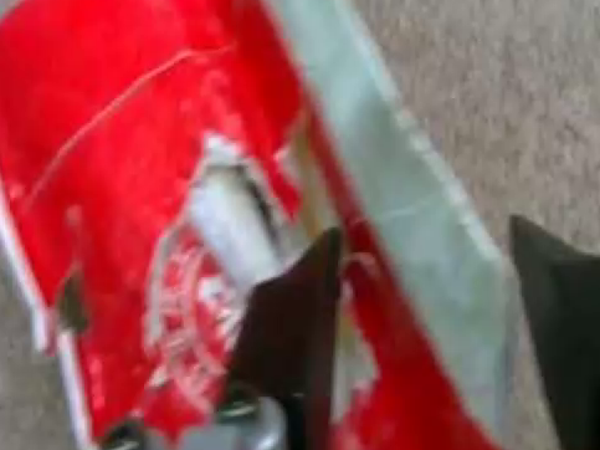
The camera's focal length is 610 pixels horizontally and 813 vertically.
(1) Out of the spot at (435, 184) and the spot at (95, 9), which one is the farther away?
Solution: the spot at (95, 9)
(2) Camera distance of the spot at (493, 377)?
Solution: 10.2 cm
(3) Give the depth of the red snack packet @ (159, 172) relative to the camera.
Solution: 14.1 cm
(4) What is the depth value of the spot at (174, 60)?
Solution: 14.7 cm
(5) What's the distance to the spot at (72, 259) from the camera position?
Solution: 14.7 cm
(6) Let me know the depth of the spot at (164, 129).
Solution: 14.3 cm
